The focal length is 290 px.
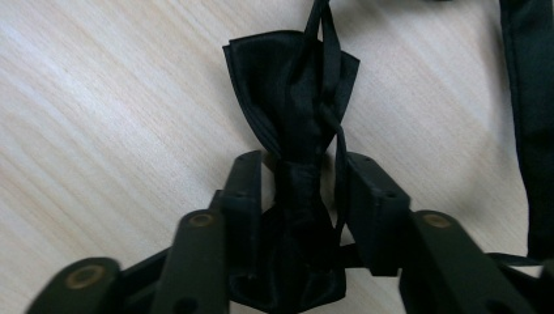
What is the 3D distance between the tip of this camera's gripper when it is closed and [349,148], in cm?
2.3

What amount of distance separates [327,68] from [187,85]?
0.178 feet

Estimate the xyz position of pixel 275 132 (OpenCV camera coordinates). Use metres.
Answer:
(0.000, -0.007, 0.088)

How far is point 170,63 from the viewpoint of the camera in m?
0.106

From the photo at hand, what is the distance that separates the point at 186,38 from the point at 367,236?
9.2cm

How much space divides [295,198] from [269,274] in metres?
0.025

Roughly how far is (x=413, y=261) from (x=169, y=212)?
8.8 cm

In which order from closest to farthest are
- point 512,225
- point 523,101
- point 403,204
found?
point 403,204
point 523,101
point 512,225

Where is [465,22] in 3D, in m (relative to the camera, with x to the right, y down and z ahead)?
(0.075, -0.053, 0.111)

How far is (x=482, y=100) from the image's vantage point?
116mm

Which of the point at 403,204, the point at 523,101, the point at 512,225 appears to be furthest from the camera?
the point at 512,225

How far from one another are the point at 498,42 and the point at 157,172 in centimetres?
14.5

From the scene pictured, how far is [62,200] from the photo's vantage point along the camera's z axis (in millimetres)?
109

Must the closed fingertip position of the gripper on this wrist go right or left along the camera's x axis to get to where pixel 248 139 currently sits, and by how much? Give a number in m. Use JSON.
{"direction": "left", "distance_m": 0.020}

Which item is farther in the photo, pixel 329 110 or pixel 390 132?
pixel 390 132

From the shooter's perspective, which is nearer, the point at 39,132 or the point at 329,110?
the point at 329,110

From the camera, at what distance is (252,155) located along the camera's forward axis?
3.54 inches

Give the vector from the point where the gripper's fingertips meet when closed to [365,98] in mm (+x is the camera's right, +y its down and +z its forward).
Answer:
(26, -29, 0)

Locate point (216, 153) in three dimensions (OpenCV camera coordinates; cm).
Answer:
(-2.4, -0.1, 11.1)

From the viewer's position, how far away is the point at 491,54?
0.114 m

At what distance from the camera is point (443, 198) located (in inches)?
4.72

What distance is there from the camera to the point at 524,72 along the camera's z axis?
0.096 metres

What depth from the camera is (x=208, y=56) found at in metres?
0.106

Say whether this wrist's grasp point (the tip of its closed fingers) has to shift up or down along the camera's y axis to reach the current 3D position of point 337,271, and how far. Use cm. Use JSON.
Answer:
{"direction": "down", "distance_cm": 2.9}

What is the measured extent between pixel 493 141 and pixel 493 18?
0.161 ft

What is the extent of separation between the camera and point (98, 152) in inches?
4.25

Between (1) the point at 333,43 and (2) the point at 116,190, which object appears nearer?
(1) the point at 333,43
